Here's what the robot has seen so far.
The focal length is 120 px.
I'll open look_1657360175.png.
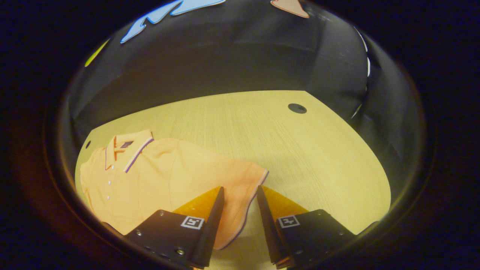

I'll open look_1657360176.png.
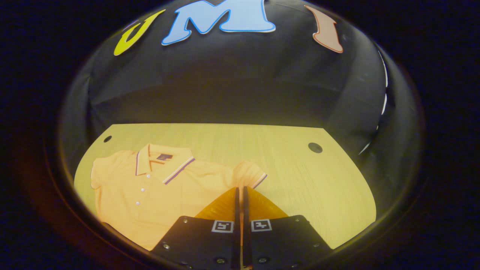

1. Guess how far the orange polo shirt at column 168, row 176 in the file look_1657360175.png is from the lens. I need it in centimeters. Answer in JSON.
{"answer_cm": 15}
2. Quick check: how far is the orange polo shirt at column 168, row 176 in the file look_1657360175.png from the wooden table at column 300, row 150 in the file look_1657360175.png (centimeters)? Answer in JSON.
{"answer_cm": 22}
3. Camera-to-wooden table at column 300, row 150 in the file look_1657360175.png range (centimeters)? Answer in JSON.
{"answer_cm": 18}
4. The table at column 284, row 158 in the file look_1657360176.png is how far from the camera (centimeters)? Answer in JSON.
{"answer_cm": 29}
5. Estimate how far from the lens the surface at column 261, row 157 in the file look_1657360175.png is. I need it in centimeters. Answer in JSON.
{"answer_cm": 18}
